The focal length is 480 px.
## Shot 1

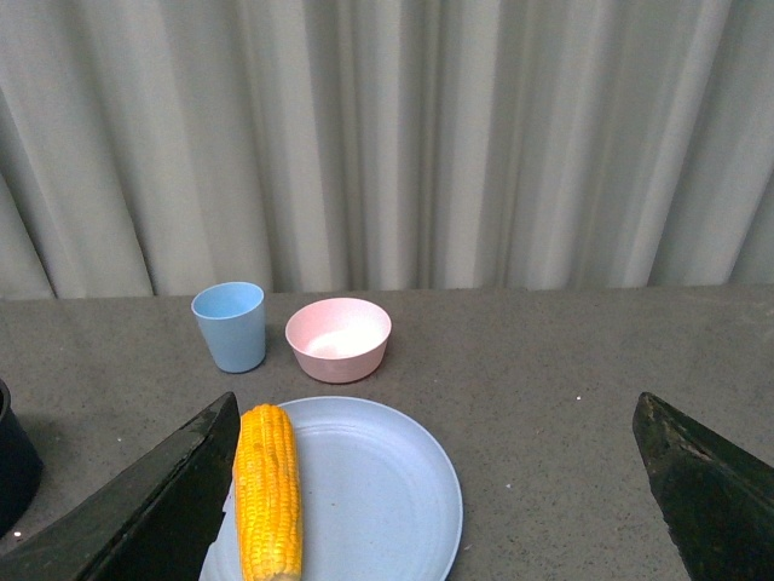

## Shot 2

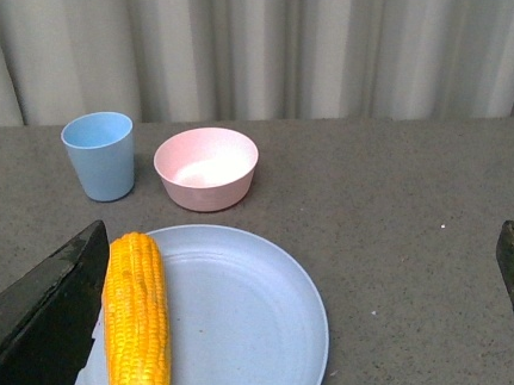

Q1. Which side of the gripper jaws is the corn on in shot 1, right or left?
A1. left

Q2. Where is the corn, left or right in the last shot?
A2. left

